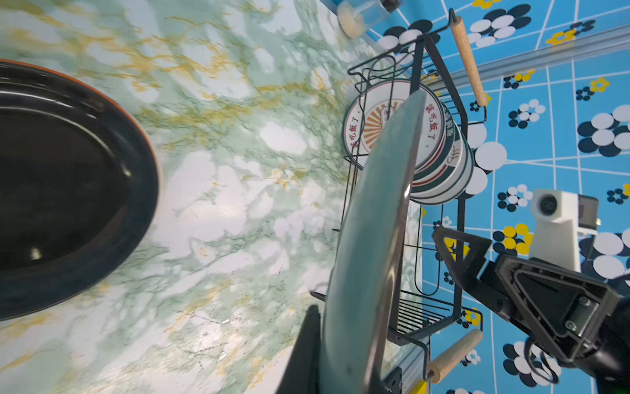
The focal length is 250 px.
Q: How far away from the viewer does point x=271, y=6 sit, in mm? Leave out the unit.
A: 347
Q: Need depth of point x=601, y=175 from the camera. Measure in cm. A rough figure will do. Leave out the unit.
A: 55
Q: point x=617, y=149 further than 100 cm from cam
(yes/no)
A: no
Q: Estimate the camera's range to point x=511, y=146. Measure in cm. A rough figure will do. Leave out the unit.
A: 67
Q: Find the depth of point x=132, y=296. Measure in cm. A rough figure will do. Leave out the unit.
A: 25
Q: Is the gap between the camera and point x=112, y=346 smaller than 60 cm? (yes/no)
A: yes
